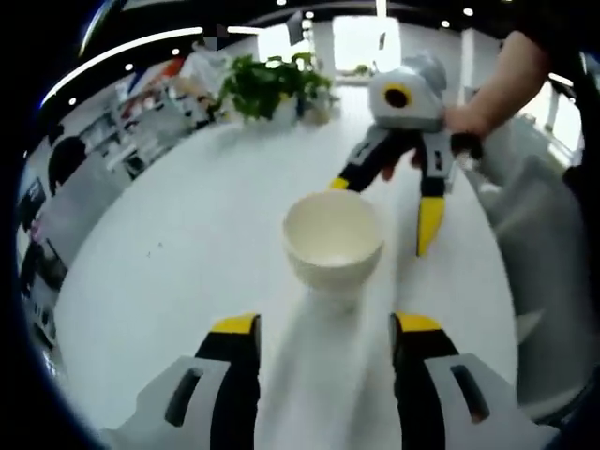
> From the camera's viewpoint, is the surface at [384, 348] closer in than the surface at [326, 63]?
1) Yes
2) No
1
> How big is the depth gap between the surface at [318, 186] and the surface at [253, 224]?
1) 3.5 inches
2) 1.4 inches
3) 0.9 inches
4) 2.3 inches
4
> What's the distance to the surface at [361, 346] from the camera position?
1) 4.3 inches
2) 6.9 inches
2
> Of the surface at [403, 270] and the surface at [288, 377], which is a longer way from the camera?
1) the surface at [403, 270]
2) the surface at [288, 377]
1
